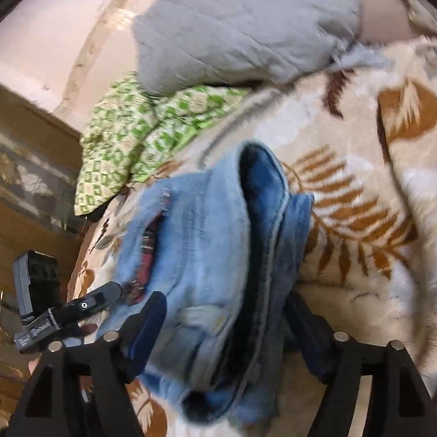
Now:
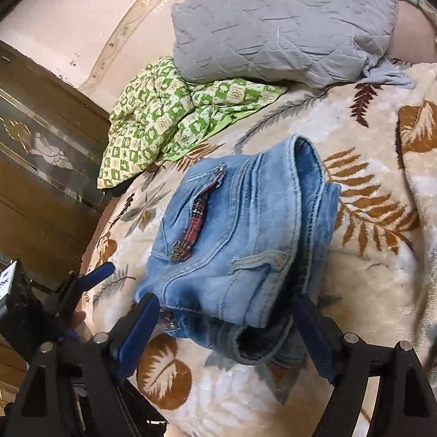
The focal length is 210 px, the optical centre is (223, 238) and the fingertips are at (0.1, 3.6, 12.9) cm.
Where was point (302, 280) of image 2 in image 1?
[256, 332]
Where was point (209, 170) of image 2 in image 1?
[157, 197]
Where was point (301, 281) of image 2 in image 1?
[255, 333]
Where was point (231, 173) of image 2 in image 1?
[178, 198]
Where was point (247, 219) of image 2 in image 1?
[193, 255]
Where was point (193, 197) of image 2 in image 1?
[142, 228]
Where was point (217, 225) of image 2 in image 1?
[167, 262]
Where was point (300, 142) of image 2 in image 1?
[253, 150]
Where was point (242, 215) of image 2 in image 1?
[189, 251]
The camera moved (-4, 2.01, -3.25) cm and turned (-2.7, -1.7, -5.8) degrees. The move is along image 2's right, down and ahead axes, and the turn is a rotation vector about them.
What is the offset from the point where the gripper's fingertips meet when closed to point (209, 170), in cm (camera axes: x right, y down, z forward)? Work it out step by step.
In image 1: (157, 197)
Lens distortion: small
With the camera's turn undone = (157, 197) rotated by (2.7, 1.7, 5.8) degrees = (168, 181)
Disparity in x = 168 - 209 = -41 px
Pixels from centre = 168 - 223 = -55 px
Depth = (focal length · move right - pixels from centre · move ahead) / disparity = (210 · (-4) - (-55) · (-3.25)) / (-41) = (-840 - 178.75) / (-41) = -1018.75 / (-41) = 24.8 cm
Right of the camera ≈ -1.8 cm
Down from the camera ≈ -8.4 cm
From the fingertips = (right, down, depth) - fingertips = (-1.8, -8.4, 24.8) - (0.1, 3.6, 12.9) = (-1.9, -12.0, 11.9) cm
If I closed now, would that point be between the fingertips? no
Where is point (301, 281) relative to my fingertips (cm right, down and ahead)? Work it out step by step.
In image 1: (255, 333)
Lens distortion: too large to triangulate
Depth by eye ≈ 14.1 cm
Right of the camera ≈ 5.6 cm
Down from the camera ≈ 3.1 cm
From the fingertips = (right, down, depth) - fingertips = (5.6, 3.1, 14.1) - (0.1, 3.6, 12.9) = (5.5, -0.5, 1.2) cm
If I closed now, would that point be between the fingertips? no
